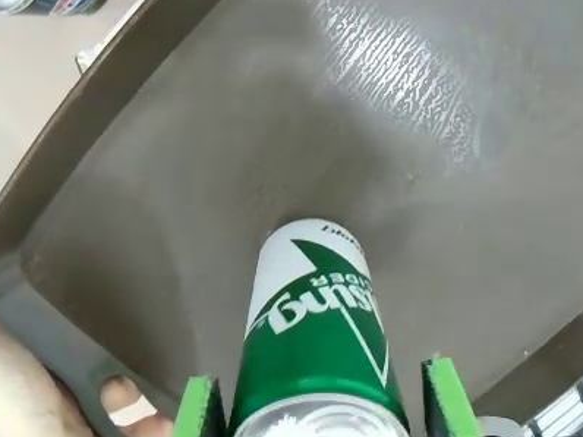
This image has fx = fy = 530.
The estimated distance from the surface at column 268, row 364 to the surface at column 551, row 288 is 201 millimeters.
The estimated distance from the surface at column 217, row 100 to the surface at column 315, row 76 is 46 millimeters.
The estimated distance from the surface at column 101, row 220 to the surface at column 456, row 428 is 203 millimeters.
